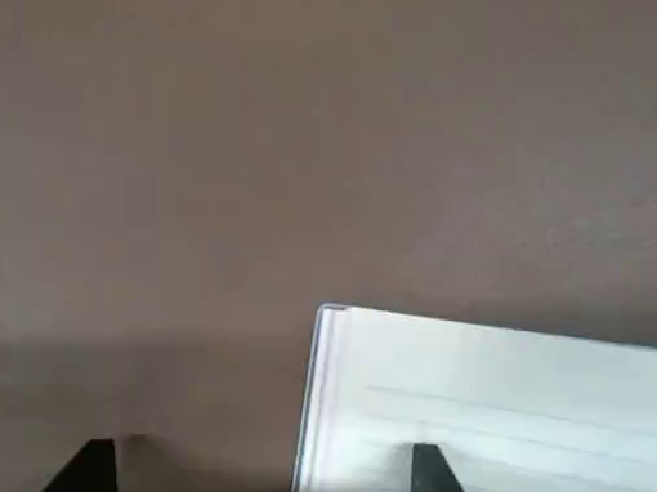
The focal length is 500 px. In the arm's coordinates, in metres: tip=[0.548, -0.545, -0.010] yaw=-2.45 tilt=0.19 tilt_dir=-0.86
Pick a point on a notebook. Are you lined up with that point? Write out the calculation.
Notebook: pixel (571, 433)
Spot straight below the gripper: (265, 448)
Offset right in the image ≈ 0.088 m
Offset up in the image ≈ 0.008 m
Image right, in the arm's axes = (cos(yaw), sin(yaw)) = (cos(-2.45), sin(-2.45)) = (-0.770, -0.638)
Image up, in the arm's axes = (-sin(yaw), cos(yaw)) = (0.638, -0.770)
Move = offset right * image right + offset up * image up = 0.088 * (-0.770, -0.638) + 0.008 * (0.638, -0.770) = (-0.063, -0.062) m
Goal = tip + move = (0.548, -0.545) + (-0.063, -0.062) = (0.485, -0.607) m
Length of the move = sqrt((-0.063)^2 + (-0.062)^2) = 0.088 m
Lined up (within 0.02 m)? 0.088 >= 0.02, so no
